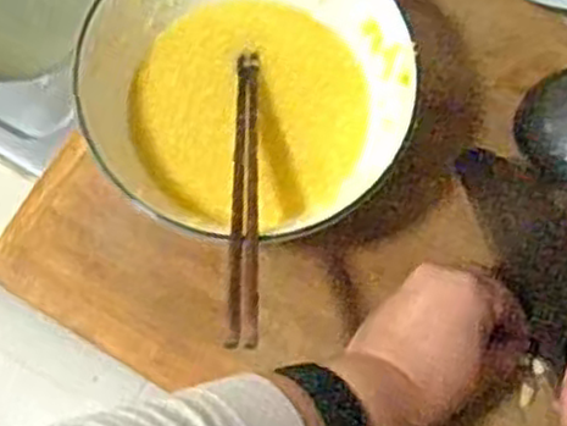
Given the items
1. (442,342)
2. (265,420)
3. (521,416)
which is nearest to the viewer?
(265,420)

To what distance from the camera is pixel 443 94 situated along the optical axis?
0.576 meters

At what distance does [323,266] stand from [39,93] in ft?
0.826

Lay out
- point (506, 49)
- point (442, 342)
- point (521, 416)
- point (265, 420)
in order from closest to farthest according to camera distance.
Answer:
point (265, 420)
point (442, 342)
point (521, 416)
point (506, 49)

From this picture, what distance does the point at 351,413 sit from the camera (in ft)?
1.390

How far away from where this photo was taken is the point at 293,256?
1.829 ft

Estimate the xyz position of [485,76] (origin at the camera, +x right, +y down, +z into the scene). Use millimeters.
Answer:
(132, -89, 578)

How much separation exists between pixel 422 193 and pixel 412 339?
0.427 ft

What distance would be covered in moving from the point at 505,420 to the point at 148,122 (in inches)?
11.21

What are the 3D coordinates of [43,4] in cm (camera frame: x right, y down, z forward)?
(-22.6, -19.5, 84.0)

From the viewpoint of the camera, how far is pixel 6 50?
2.734 feet

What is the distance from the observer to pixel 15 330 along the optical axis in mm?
1446

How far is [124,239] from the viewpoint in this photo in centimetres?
56.1

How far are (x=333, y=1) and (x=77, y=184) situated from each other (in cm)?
20.0

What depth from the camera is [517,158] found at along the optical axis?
561mm

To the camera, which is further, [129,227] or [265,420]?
[129,227]

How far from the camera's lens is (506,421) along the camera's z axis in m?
0.519

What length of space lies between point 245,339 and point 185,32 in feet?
0.719

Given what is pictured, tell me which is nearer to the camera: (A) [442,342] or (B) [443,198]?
(A) [442,342]

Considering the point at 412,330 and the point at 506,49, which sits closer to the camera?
the point at 412,330

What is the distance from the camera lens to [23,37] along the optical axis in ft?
2.747

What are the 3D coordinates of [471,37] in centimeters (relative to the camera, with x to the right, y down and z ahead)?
(12.5, -11.6, 58.8)

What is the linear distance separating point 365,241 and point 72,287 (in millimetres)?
190
